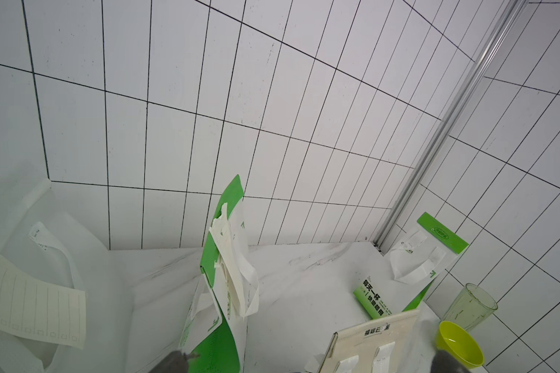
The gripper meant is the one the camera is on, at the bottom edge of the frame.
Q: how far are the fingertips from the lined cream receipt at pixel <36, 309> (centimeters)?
28 cm
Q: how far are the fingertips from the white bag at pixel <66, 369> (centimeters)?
28 cm
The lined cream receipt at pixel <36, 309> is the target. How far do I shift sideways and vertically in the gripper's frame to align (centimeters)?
left by 25 cm, down by 8 cm
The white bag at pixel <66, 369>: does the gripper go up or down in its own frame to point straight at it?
down
